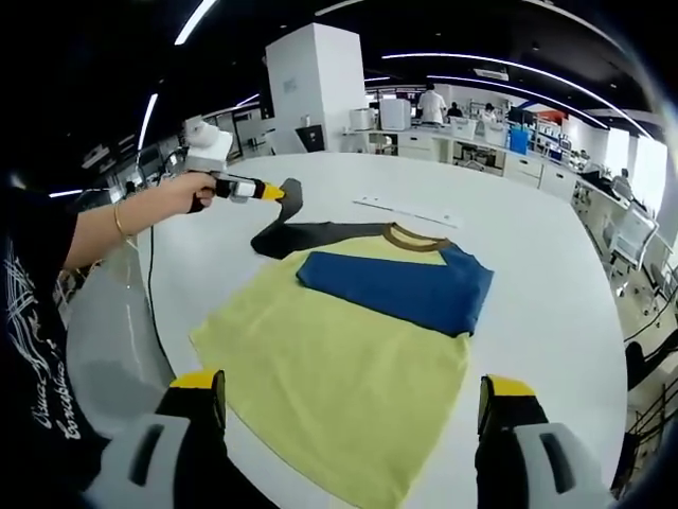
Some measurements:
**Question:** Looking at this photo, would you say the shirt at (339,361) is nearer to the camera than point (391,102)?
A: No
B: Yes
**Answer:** B

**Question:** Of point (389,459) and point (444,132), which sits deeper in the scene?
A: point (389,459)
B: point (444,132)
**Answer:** B

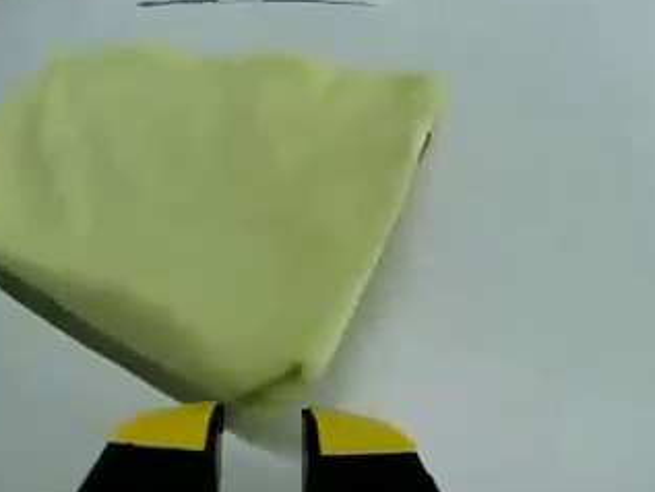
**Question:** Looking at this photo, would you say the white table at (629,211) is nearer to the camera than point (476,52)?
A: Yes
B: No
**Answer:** A

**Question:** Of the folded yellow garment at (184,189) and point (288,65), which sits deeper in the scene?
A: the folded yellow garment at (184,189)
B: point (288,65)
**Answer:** B

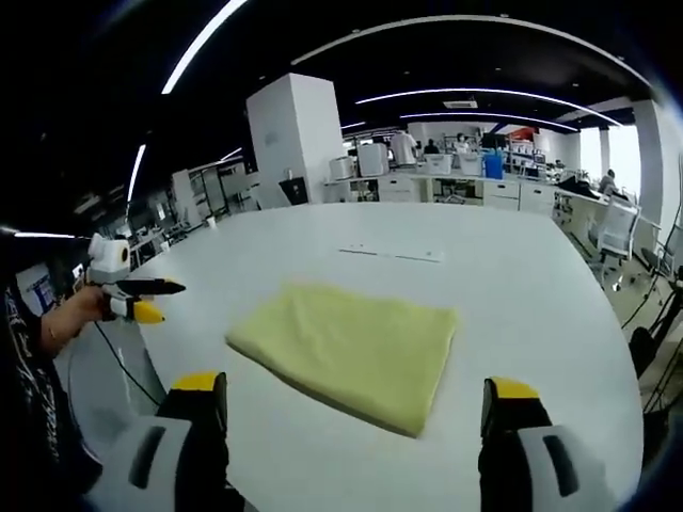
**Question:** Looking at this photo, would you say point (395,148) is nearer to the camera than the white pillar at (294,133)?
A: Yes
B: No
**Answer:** B

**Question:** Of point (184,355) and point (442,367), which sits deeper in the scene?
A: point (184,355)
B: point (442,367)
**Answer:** A

